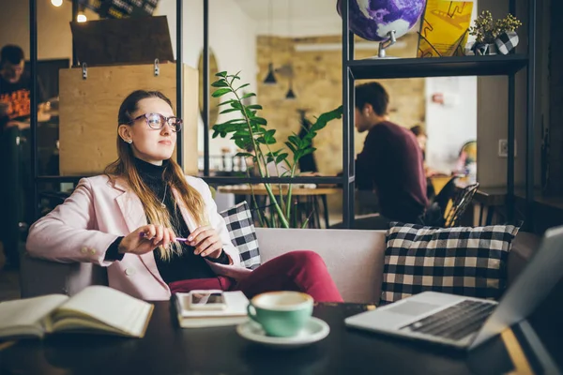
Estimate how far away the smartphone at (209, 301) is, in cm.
116.8
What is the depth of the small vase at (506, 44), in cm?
211.1
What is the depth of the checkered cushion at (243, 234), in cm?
210.9
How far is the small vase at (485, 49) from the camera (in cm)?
213.3
